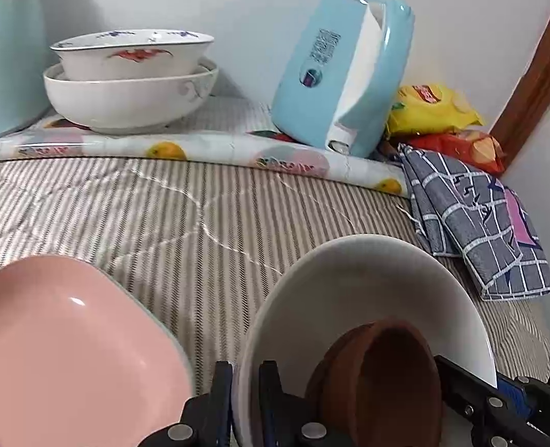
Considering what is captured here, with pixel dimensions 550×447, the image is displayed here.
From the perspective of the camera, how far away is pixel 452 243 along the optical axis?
0.315 m

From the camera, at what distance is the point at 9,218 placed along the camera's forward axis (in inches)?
7.91

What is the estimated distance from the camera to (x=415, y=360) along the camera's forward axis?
0.389 feet

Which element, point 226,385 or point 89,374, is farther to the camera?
point 89,374

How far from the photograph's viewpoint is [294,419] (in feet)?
0.246

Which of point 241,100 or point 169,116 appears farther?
point 241,100

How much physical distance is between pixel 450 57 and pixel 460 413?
1.859 feet

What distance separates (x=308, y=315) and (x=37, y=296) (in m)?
0.158

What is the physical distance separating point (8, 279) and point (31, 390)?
0.067 meters

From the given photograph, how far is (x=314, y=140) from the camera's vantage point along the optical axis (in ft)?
1.183

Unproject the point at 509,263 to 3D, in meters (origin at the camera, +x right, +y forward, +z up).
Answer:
(0.303, 0.323, -0.032)

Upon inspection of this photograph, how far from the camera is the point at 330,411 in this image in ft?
0.289

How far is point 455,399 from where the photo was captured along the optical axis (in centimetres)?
10.5

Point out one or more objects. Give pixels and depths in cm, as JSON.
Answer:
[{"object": "white bowl", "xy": [373, 282], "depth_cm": 13.8}, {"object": "checked towel", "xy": [475, 226], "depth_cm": 29.7}, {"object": "striped cloth", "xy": [147, 221], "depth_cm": 23.8}]

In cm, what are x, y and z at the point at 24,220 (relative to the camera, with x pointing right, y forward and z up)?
(-20.6, 20.5, 1.4)

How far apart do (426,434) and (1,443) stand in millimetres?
214

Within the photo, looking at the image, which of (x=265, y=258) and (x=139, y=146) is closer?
(x=265, y=258)

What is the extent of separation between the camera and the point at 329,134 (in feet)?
1.142
